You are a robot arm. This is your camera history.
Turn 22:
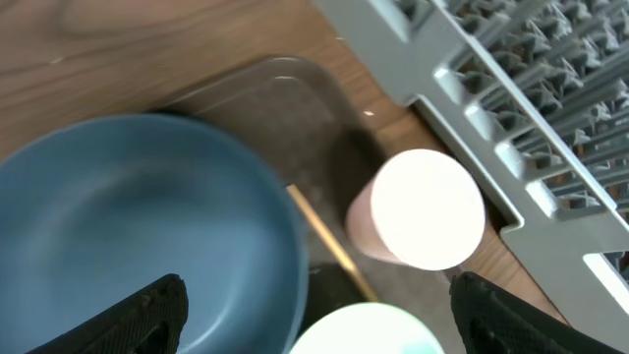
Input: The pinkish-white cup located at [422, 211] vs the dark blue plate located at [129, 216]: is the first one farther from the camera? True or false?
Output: False
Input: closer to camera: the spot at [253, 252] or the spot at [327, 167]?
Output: spot at [253, 252]
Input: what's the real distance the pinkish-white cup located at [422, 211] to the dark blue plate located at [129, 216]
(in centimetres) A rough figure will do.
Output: 21
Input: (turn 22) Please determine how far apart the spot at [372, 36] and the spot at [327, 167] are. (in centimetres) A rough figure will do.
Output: 13
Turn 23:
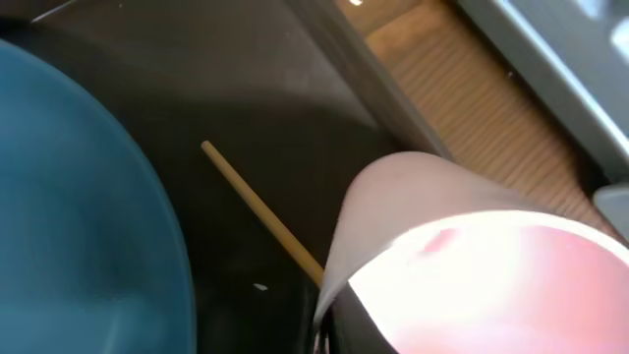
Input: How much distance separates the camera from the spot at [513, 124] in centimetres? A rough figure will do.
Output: 18
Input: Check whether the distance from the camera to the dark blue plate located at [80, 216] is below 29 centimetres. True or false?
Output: True
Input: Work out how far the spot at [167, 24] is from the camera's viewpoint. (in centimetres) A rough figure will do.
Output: 16
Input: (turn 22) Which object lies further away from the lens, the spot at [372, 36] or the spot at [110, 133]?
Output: spot at [372, 36]
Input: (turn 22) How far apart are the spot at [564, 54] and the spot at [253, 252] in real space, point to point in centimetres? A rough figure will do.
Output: 40
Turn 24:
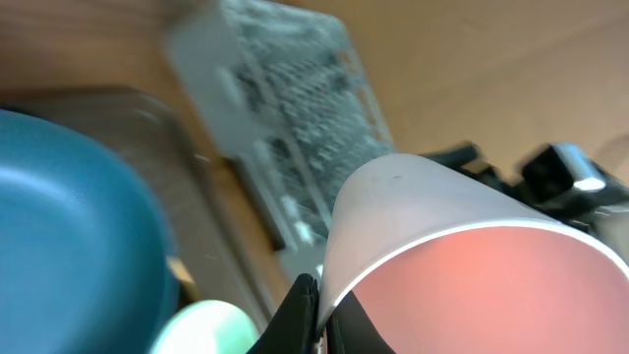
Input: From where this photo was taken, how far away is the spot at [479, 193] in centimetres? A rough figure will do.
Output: 8
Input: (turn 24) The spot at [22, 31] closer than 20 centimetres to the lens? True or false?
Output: False
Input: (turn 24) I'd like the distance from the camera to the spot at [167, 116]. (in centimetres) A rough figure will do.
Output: 36
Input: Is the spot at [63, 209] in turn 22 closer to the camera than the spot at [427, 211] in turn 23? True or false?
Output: False
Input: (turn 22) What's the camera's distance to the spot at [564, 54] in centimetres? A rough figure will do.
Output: 36
